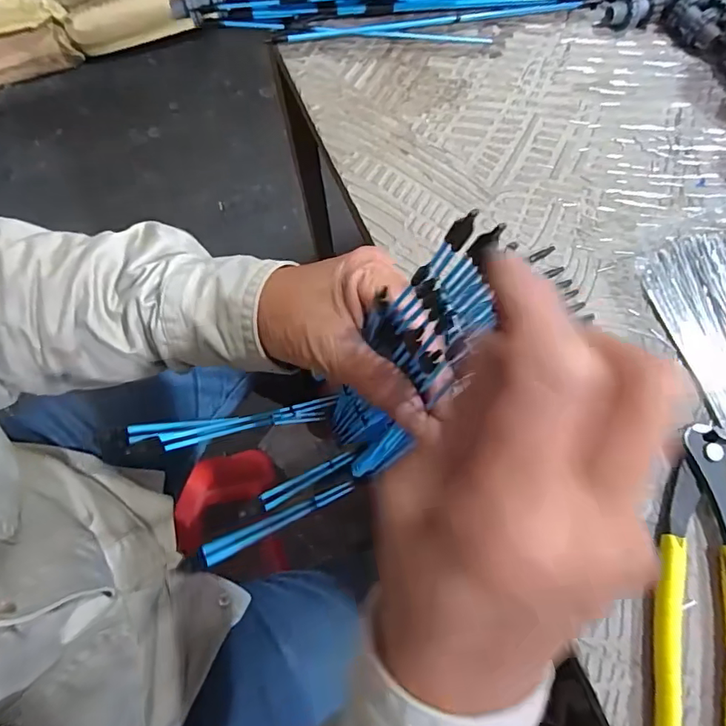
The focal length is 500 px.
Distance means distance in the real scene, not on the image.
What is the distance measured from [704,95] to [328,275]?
1.094 ft

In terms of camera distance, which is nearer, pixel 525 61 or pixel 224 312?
pixel 224 312

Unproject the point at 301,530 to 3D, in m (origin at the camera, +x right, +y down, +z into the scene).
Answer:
(-0.114, 0.311, 0.975)

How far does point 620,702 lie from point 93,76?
1.580 metres

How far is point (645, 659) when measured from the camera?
0.258 m

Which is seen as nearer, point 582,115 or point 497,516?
point 497,516

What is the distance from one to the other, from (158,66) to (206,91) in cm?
14.6

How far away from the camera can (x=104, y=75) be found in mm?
1271

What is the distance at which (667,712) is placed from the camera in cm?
24.6

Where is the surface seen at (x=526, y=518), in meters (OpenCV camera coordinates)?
(0.036, 0.034, 0.113)

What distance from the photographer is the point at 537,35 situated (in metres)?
0.370

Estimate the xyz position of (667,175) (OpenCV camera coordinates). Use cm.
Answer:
(21.2, -13.2, 33.9)

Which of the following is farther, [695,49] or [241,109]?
[241,109]

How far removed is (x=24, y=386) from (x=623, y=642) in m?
0.361

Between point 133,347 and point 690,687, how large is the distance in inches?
13.15

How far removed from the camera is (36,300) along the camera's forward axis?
0.882 feet

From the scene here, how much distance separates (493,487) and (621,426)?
0.034 meters

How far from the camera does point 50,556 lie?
0.266 m

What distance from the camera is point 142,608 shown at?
1.169 ft

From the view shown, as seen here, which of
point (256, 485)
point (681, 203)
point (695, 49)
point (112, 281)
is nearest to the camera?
point (112, 281)

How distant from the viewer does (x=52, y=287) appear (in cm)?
26.6

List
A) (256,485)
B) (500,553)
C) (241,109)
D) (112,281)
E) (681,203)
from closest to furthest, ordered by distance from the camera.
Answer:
1. (500,553)
2. (112,281)
3. (681,203)
4. (256,485)
5. (241,109)

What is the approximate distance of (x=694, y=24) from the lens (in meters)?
0.356
